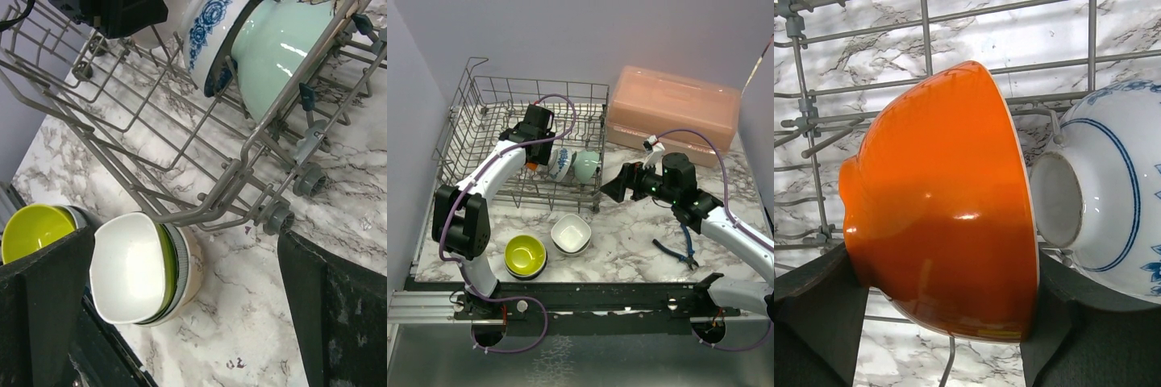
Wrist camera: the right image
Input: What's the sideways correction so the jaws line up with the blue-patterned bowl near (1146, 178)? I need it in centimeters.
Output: right by 8.0 centimeters
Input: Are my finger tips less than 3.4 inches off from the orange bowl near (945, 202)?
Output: yes
